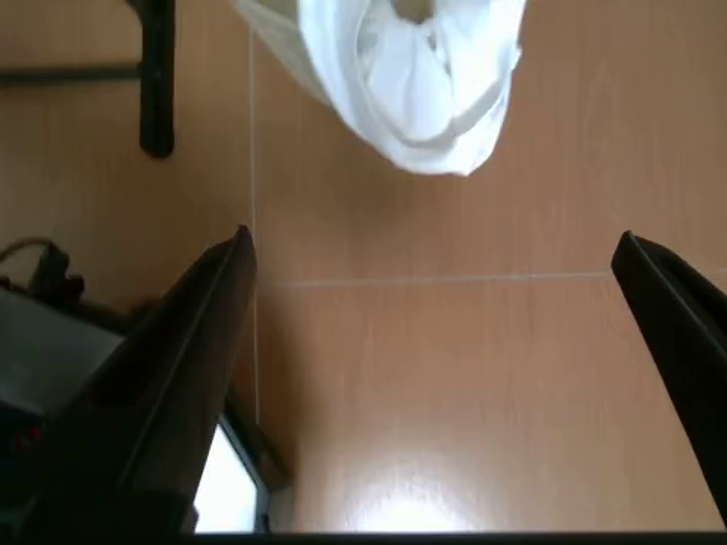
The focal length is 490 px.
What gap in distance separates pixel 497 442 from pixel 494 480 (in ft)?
0.17

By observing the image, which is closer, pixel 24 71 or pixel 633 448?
pixel 633 448

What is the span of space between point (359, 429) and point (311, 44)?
49.1 centimetres

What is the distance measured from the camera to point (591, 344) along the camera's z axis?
25.68 inches

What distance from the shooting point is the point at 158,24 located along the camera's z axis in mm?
742

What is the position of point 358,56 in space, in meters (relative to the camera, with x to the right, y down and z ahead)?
(-0.004, -0.172, 0.392)

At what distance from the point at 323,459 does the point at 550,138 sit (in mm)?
548

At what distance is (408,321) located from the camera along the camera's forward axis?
68.5cm

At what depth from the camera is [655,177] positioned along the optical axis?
2.147 ft

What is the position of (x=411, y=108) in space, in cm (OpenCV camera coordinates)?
(4.0, -13.7, 40.9)

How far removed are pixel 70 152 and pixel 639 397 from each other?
88.5 cm

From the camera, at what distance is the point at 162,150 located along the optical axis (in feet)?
2.42

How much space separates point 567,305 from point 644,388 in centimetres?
15.2

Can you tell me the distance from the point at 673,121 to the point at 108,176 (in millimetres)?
813

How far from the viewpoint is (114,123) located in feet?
2.46

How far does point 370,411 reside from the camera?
68.1 cm

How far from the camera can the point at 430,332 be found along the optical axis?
2.232 feet

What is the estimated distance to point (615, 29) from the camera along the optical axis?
0.67 metres

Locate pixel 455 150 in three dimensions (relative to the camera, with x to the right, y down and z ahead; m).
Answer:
(0.075, -0.100, 0.397)
